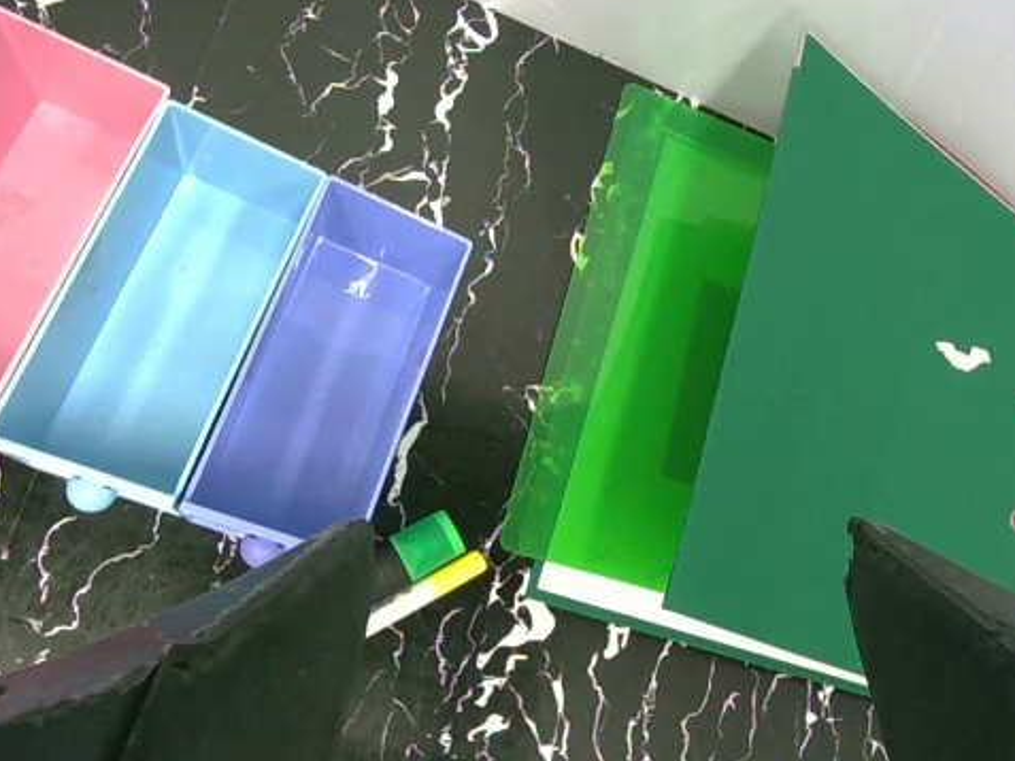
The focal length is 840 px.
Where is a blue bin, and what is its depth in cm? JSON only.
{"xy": [109, 402], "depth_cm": 39.8}
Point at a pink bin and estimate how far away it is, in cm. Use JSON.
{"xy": [35, 124], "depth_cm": 40.6}
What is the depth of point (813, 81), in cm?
44.0
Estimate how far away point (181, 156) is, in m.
0.408
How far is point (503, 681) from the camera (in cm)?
45.2
